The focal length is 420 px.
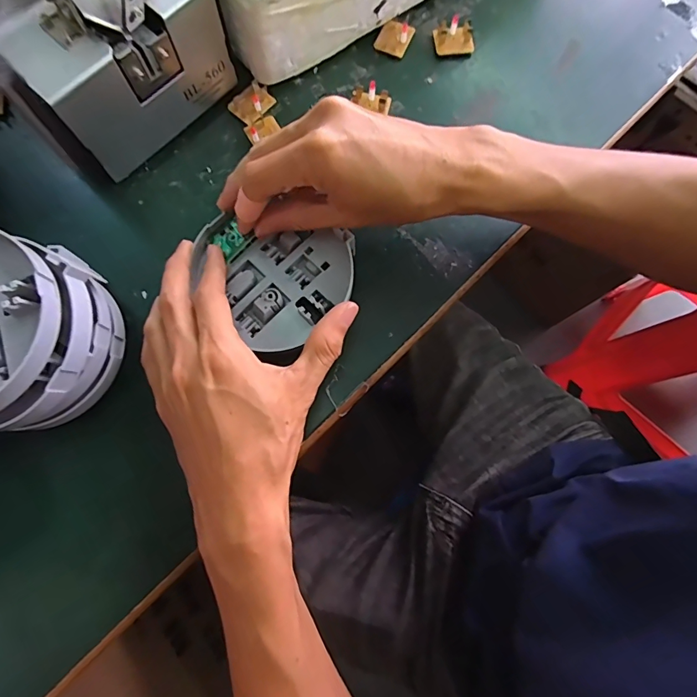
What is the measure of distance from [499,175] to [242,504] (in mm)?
225

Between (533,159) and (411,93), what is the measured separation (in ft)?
0.453

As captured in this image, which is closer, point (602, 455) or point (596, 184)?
point (596, 184)

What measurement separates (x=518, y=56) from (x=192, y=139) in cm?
26.6

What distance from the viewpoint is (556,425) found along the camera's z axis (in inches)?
18.20

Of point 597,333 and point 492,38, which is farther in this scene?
point 597,333

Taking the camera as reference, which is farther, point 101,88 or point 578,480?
point 578,480

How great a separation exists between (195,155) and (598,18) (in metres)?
0.336

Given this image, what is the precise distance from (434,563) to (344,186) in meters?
0.370

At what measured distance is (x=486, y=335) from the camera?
1.698 feet

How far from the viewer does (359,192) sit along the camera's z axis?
0.753 feet

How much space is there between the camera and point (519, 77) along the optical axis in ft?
1.110

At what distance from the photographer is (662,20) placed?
0.341 meters

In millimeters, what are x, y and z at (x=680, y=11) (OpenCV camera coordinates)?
(269, -273, 344)

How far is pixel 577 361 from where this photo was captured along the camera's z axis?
0.938 m

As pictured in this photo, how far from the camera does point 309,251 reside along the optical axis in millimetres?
284

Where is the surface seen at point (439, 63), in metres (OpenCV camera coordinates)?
(0.073, -0.227, 0.339)

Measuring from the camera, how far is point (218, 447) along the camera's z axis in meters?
0.221

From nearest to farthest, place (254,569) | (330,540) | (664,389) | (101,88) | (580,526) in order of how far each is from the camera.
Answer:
(254,569), (101,88), (580,526), (330,540), (664,389)

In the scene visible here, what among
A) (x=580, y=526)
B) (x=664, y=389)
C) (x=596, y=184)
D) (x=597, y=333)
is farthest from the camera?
(x=664, y=389)

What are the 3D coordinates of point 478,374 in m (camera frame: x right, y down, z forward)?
(0.153, 0.031, 0.496)

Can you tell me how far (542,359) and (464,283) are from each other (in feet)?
3.208

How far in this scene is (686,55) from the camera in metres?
0.338
